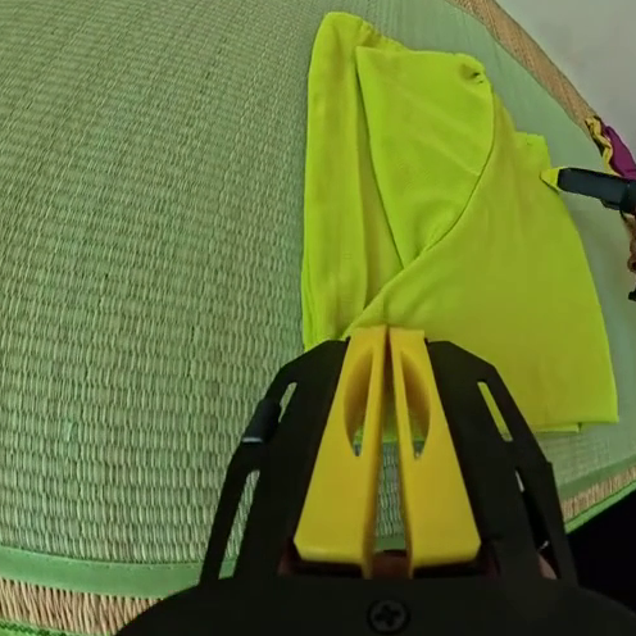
Judging by depth only, is the spot at pixel <312, 101> nearer to the viewer than the spot at pixel <114, 241>?
Answer: No.
Please tell me the depth of the spot at pixel <614, 230> as seen from the camera. Use centimetres.
Answer: 63.8 cm.
Distance of the spot at pixel <212, 486> from the lens? Use centimetres.
Answer: 17.0 cm.
Give an estimate of the distance between the spot at pixel <312, 101> and the spot at pixel <212, 486>. Use centimetres.
Answer: 29.0 cm.
